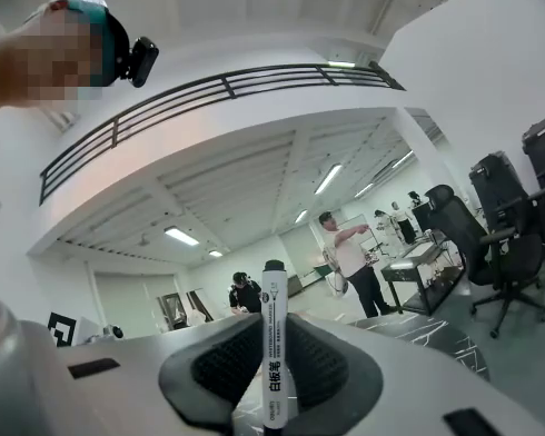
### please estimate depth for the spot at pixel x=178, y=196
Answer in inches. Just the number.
95.0

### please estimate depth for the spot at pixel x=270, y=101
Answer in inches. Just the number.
66.6

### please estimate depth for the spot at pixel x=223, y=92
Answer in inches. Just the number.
77.3

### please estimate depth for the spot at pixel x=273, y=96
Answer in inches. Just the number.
68.0

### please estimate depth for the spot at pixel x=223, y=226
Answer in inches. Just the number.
173.7

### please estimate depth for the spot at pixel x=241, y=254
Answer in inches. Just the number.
236.7

